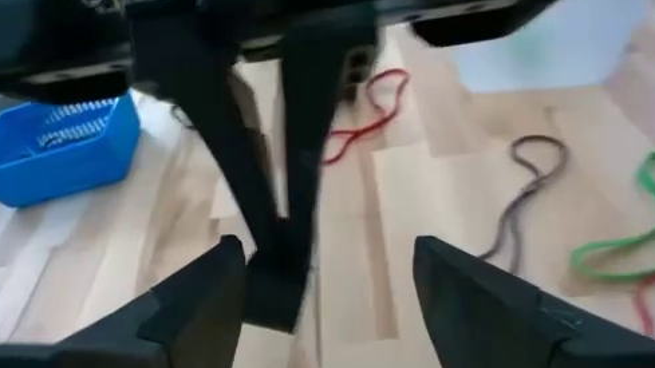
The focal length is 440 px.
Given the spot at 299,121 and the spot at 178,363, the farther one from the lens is the spot at 299,121.
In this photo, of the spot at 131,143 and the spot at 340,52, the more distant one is the spot at 131,143.
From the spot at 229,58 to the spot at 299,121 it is 3.0 cm.
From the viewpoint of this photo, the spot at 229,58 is 13.3 cm away.
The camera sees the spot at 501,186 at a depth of 29.8 cm.
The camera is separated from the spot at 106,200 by 38.1 cm.
